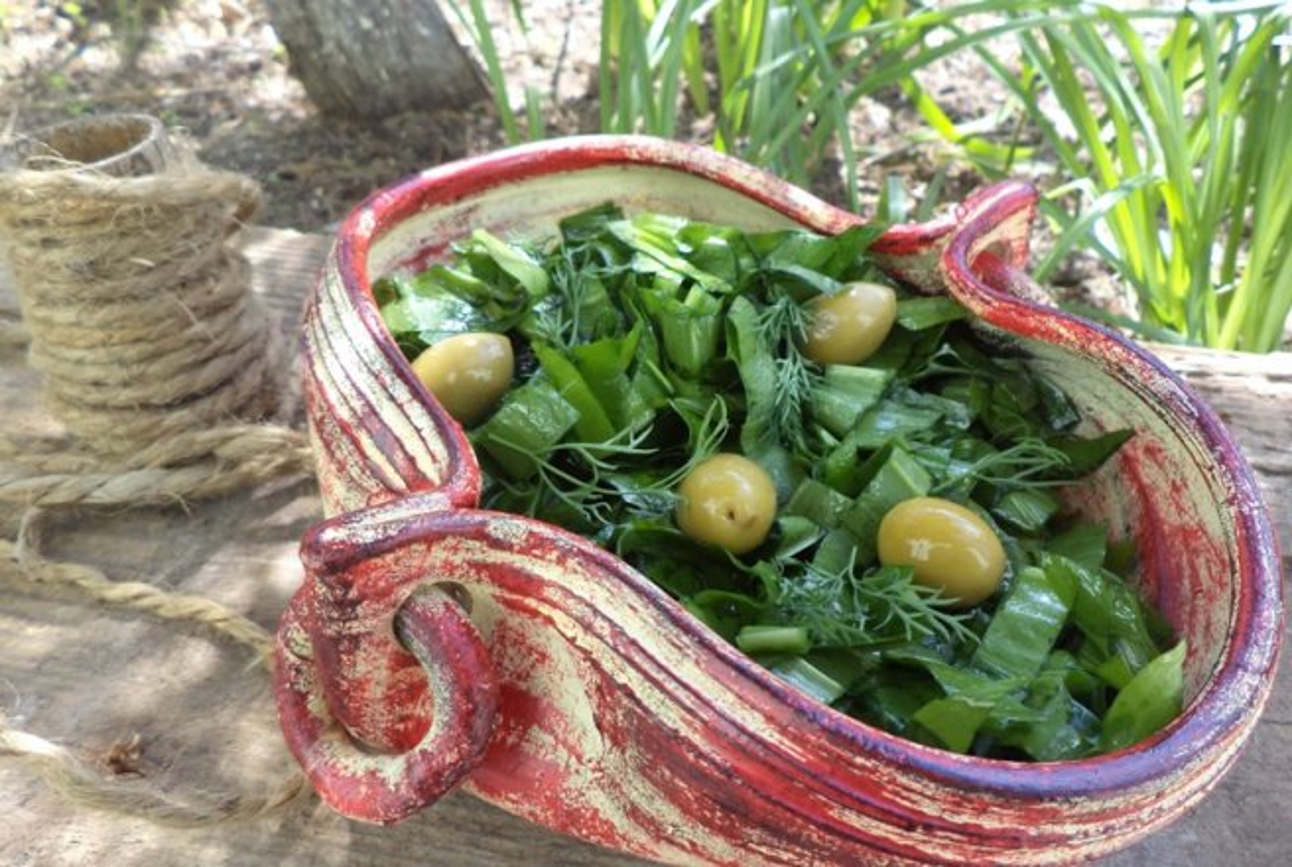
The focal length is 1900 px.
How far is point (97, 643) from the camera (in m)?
0.424
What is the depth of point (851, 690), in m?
0.335
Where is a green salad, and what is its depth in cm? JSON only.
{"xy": [806, 471], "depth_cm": 38.5}
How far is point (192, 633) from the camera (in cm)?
42.8
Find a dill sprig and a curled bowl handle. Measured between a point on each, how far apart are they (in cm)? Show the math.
Dill sprig: pixel (865, 605), depth ≈ 34.9 cm
Curled bowl handle: pixel (436, 686), depth ≈ 31.6 cm
Difference in the image plane ≈ 7.6 cm
Depth difference = 34.9 − 31.6 = 3.3 cm
Distance = √(difference in the image plane² + depth difference²) = √(7.6² + 3.3²) = 8.3 cm
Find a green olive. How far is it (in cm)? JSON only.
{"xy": [944, 548], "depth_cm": 35.2}
